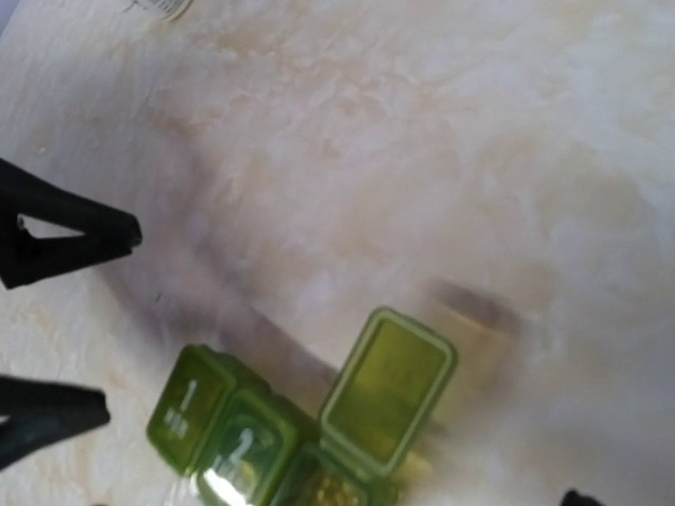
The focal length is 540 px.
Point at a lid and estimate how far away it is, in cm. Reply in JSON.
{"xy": [397, 371], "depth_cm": 14.1}
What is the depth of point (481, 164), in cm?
16.4
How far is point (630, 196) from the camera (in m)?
0.14
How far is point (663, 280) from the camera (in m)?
0.12
